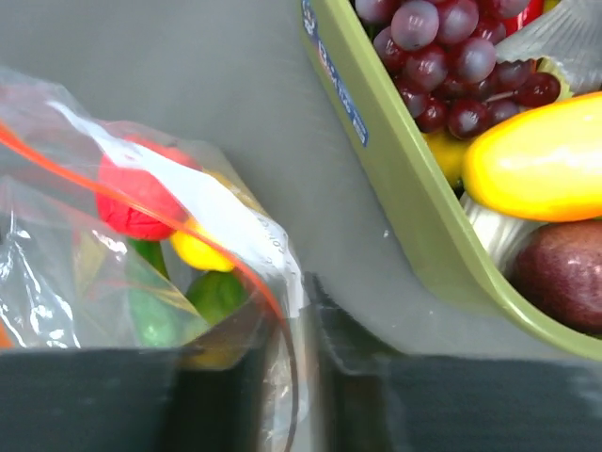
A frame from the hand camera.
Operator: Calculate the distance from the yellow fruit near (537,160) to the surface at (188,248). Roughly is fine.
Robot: The distance from the yellow fruit near (537,160) to the surface at (188,248) is 0.24 m.
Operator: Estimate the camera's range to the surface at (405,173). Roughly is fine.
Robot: The surface at (405,173) lies at roughly 0.20 m from the camera.
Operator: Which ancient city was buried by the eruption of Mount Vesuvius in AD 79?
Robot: Pompeii was buried by that eruption.
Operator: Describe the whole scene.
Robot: A clear plastic bag with an orange strip lies on a grey surface, with red, yellow and green items inside. To the upper right is a green tub holding what look like toy fruits and vegetables, and the dark, blurred gripper runs along the bottom.
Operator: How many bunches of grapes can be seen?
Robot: There is one bunch of grapes.
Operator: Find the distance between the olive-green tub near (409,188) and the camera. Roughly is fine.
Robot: The olive-green tub near (409,188) appears at a camera distance of 0.20 m.
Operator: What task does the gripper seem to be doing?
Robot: Probably moving toy produce between a bag and a tub
